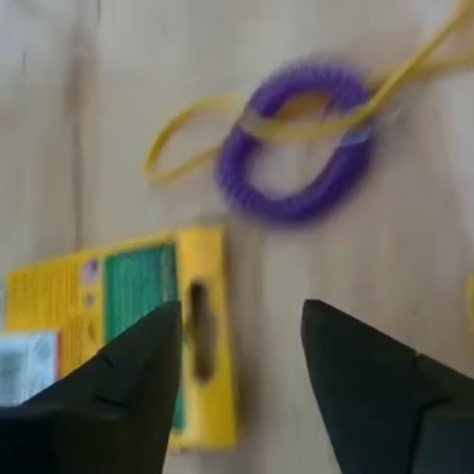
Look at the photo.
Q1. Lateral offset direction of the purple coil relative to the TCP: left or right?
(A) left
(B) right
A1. (B) right

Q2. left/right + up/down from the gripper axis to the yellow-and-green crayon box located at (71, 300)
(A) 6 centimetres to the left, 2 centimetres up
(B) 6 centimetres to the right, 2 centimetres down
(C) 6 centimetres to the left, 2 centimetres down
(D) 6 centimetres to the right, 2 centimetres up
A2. (C) 6 centimetres to the left, 2 centimetres down

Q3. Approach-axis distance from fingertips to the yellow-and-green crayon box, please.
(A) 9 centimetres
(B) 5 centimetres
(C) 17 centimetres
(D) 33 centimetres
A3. (B) 5 centimetres

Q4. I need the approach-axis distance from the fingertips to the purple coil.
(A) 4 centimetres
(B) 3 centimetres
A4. (A) 4 centimetres

